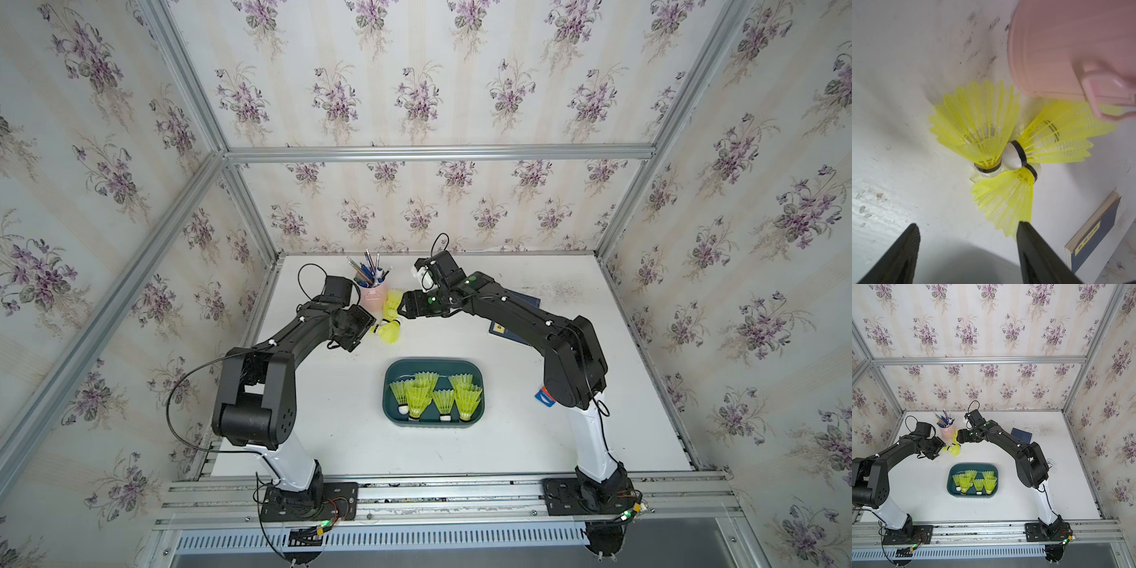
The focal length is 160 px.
find the forward offset of the navy book at (x=1095, y=233) from the fingertips along the gripper's pointing direction
Measure in cm. Answer: 17.8 cm
Should the TCP slide left or right to align with the navy book at (x=1095, y=233)? Answer: right
